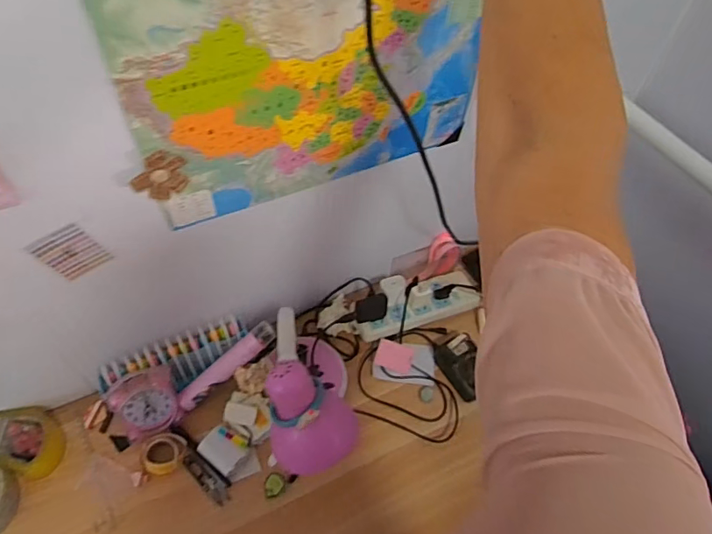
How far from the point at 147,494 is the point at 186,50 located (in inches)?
24.49

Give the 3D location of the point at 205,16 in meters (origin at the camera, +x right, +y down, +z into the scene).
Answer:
(-0.133, -0.220, 0.430)

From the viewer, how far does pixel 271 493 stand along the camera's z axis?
28.77 inches

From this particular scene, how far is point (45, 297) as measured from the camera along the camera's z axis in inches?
25.01

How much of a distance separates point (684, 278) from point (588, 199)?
75.4 cm

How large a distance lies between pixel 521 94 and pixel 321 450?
0.483m

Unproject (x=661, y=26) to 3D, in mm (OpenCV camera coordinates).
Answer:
(482, -380, 805)

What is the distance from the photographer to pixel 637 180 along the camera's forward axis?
2.923 feet

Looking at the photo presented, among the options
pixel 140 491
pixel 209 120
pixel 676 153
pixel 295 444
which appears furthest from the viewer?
pixel 676 153

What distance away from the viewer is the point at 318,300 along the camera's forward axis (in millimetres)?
895

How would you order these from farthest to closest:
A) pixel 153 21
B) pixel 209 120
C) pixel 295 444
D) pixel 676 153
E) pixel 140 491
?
pixel 676 153 > pixel 140 491 > pixel 295 444 > pixel 209 120 > pixel 153 21

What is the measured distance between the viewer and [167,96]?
46.6cm

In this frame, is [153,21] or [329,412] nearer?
[153,21]

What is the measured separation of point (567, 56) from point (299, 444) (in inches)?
19.66

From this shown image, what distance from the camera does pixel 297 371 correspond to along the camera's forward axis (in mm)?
566

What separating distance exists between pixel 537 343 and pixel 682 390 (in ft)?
3.063

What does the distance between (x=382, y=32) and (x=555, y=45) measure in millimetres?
294

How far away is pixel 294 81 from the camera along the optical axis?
1.707 feet

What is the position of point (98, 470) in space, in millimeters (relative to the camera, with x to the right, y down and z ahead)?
(-389, 307, 733)

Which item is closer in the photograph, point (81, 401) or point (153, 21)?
point (153, 21)

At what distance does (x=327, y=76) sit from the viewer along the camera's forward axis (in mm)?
534

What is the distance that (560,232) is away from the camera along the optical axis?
245 mm

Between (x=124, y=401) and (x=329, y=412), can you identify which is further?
(x=124, y=401)
